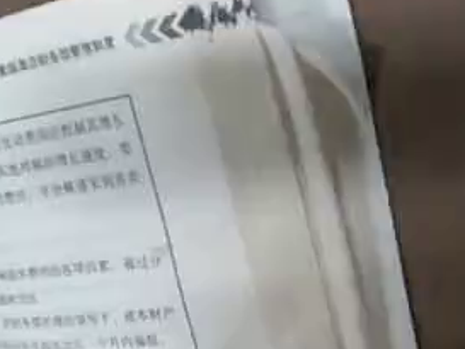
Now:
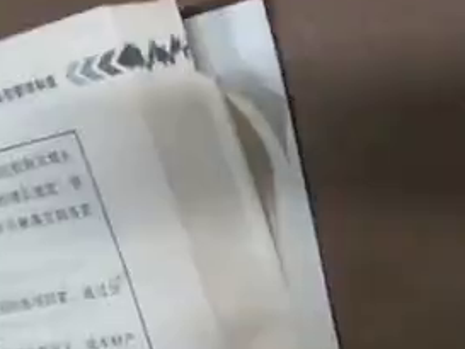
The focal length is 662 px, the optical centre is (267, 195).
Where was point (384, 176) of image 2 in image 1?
[463, 139]
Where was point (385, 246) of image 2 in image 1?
[461, 211]
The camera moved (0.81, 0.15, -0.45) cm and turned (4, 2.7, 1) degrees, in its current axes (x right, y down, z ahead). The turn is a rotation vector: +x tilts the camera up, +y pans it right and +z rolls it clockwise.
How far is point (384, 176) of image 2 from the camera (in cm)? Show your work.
Match in image 1: (463, 139)
Lens distortion: small
With the camera's turn undone = (463, 139) rotated by (-4, -2.7, -1) degrees = (428, 183)
Disparity in x = 428 - 384 = 44 px
Pixels from centre = 428 - 267 = 161 px
Depth = (focal length * move right - pixels from centre * move ahead) / disparity = (662 * 0.81 - 161 * (-0.45)) / 44 = (536.22 - (-72.45)) / 44 = 608.67 / 44 = 13.8 cm
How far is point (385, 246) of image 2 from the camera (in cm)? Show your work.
Match in image 1: (461, 211)
Lens distortion: small
With the camera's turn undone = (461, 211) rotated by (-4, -2.7, -1) degrees = (429, 254)
Disparity in x = 429 - 385 = 44 px
Pixels from centre = 429 - 267 = 162 px
Depth = (focal length * move right - pixels from centre * move ahead) / disparity = (662 * 0.81 - 162 * (-0.45)) / 44 = (536.22 - (-72.9)) / 44 = 609.12 / 44 = 13.8 cm
